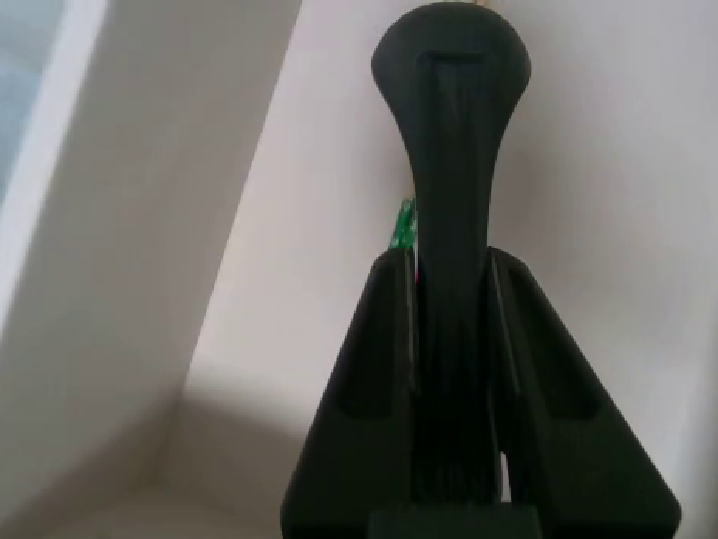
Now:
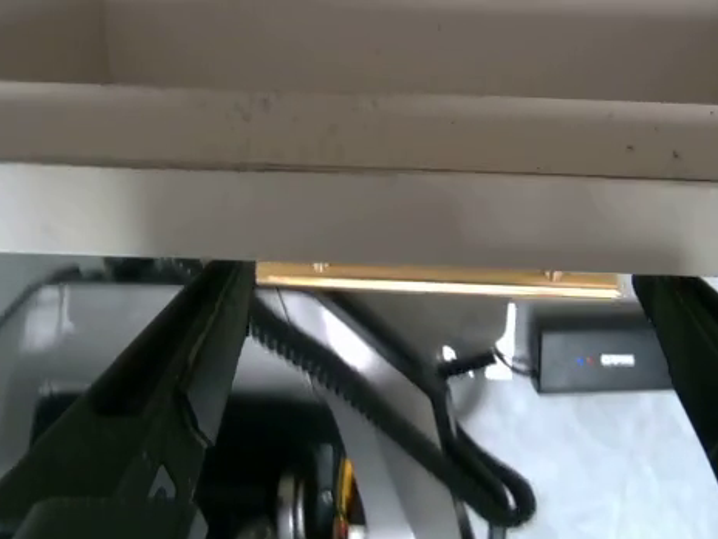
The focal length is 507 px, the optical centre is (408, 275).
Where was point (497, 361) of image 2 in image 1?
out of view
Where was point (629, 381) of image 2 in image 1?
out of view
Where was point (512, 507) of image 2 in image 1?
out of view
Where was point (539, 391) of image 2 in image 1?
out of view
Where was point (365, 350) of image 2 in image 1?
out of view
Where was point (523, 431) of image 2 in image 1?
out of view
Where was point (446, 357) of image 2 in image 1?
out of view
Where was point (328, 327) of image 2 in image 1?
out of view
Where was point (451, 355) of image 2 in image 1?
out of view
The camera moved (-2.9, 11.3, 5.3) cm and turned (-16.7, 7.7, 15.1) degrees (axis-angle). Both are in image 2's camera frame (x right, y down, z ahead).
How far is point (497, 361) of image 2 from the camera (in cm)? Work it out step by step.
In image 1: out of view, so can't triangulate
Depth by eye ≈ 73.8 cm
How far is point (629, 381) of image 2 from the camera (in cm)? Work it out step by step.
In image 1: out of view, so can't triangulate
Depth by eye ≈ 71.0 cm
